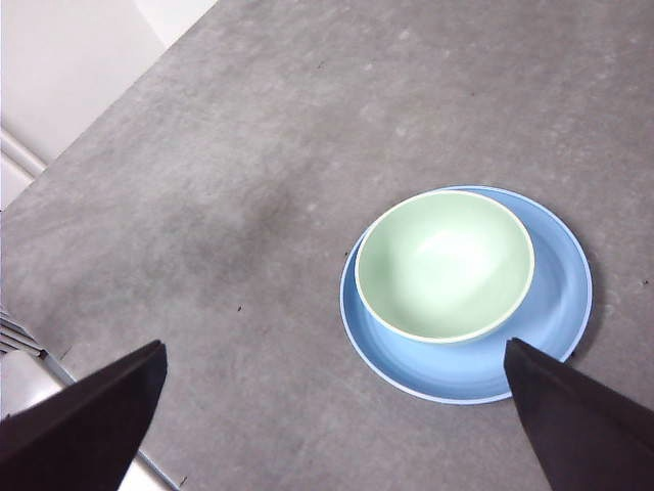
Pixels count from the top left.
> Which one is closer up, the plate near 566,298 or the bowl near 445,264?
The plate
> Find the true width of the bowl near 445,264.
14.0 cm
